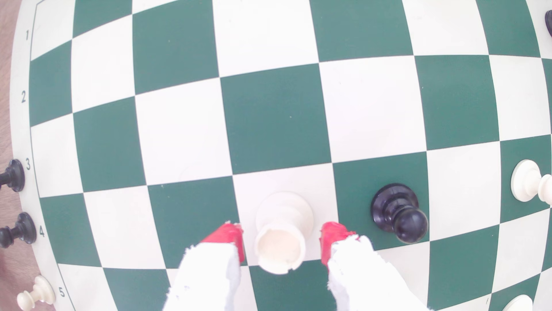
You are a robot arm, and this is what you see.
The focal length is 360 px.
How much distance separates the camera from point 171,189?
I'd estimate 13.5 centimeters.
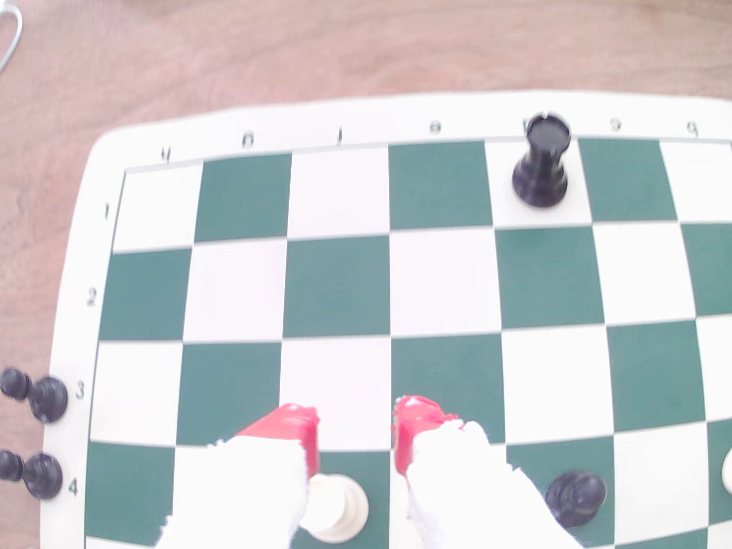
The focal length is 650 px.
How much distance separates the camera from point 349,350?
I'd estimate 21.8 centimeters.
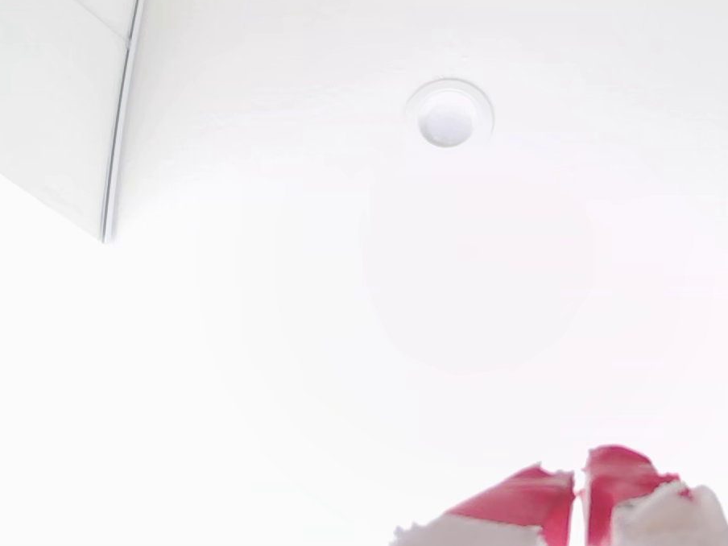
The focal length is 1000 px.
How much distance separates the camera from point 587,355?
I'd estimate 45.7 centimeters.
